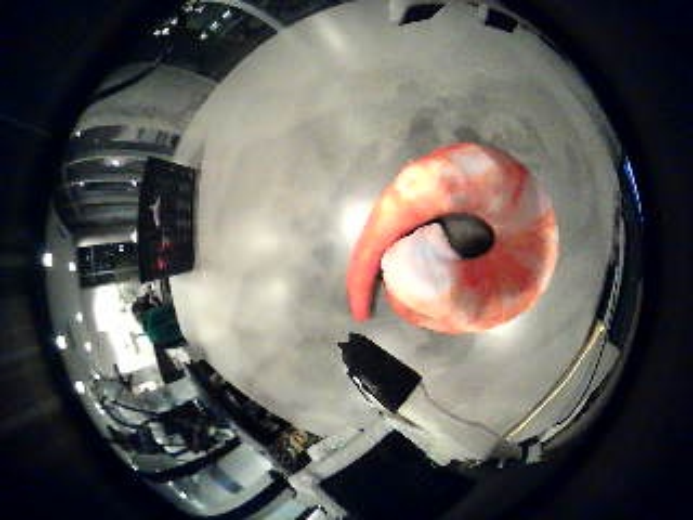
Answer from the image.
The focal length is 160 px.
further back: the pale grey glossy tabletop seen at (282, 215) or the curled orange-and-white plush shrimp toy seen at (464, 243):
The pale grey glossy tabletop
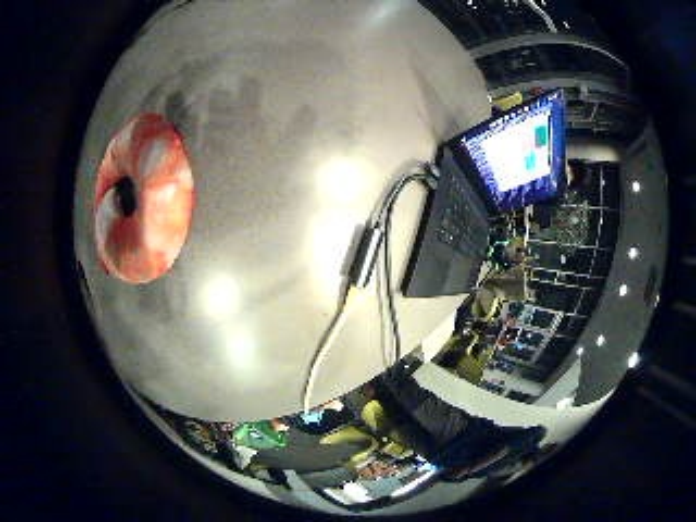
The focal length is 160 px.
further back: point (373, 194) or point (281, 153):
Point (373, 194)
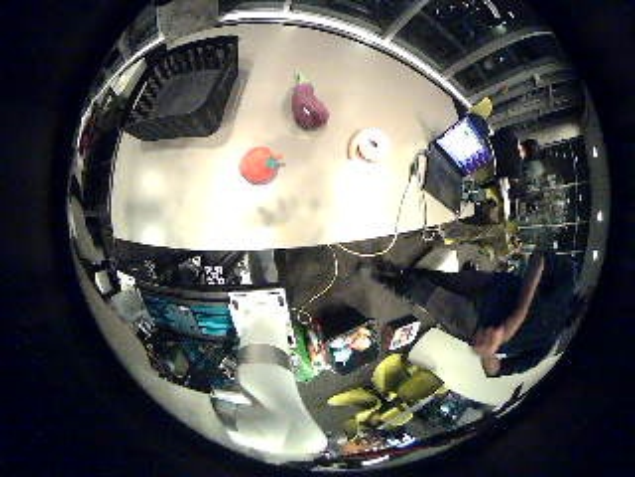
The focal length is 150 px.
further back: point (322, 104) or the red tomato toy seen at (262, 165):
Point (322, 104)
